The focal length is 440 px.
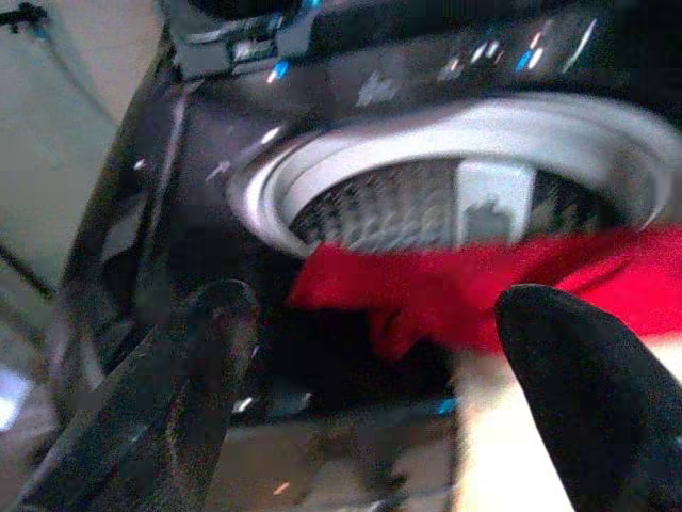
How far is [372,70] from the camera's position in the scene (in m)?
0.46

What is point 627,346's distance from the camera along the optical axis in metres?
0.07

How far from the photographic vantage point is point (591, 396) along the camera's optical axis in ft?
0.22

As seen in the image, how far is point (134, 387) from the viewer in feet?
0.21

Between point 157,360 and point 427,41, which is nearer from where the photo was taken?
point 157,360

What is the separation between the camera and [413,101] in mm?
504

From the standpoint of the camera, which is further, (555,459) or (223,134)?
(223,134)

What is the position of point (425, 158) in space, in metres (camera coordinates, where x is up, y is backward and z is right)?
(0.120, -0.539, 0.100)

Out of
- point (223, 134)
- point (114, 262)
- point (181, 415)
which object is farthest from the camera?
point (223, 134)

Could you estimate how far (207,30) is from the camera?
0.41 metres

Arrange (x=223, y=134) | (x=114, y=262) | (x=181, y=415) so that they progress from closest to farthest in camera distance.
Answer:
(x=181, y=415), (x=114, y=262), (x=223, y=134)

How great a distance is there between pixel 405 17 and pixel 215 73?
0.19 m

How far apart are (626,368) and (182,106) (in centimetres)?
41.5

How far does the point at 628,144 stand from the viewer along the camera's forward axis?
0.49m

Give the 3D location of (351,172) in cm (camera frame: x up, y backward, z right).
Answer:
(10.1, -53.0, 0.8)

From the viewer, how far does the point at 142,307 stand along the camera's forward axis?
0.23 metres

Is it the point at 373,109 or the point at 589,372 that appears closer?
the point at 589,372

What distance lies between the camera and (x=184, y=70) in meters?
0.43

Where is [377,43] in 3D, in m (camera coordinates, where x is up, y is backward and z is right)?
(0.214, -0.437, 0.033)

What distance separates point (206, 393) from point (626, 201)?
0.56 m

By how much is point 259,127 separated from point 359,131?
0.401ft

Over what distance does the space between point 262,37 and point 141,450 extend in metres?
0.43

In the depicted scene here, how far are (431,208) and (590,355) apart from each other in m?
0.51
